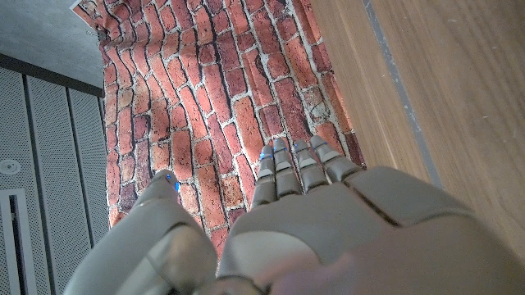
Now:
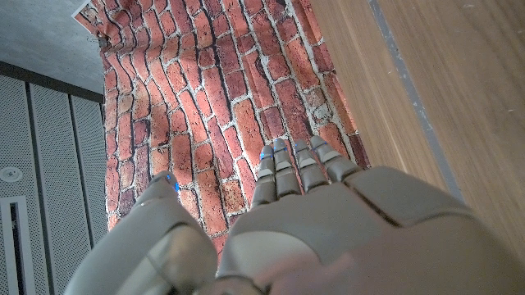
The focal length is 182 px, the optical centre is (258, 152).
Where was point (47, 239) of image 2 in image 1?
[46, 231]
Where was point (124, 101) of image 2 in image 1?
[124, 96]
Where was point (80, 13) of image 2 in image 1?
[79, 5]
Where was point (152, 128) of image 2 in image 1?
[153, 123]
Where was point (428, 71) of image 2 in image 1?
[417, 77]
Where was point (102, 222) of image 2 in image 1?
[102, 217]
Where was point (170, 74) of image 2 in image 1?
[170, 70]
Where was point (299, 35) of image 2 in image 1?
[298, 34]
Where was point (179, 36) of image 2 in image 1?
[179, 32]
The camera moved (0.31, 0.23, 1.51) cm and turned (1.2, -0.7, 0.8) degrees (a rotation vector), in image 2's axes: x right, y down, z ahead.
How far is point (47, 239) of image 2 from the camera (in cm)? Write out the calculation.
In image 1: (46, 231)
Lens distortion: small, but non-square pixels can throw off triangulation
Depth ≈ 97.5 cm
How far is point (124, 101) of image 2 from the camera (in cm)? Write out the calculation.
In image 1: (124, 96)
Lens distortion: small
Without the rotation = (124, 96) rotated by (-1.2, 0.7, -0.8) degrees = (127, 102)
Shift in x = 127 - 124 = 3 px, too small to triangulate
Depth ≈ 74.9 cm
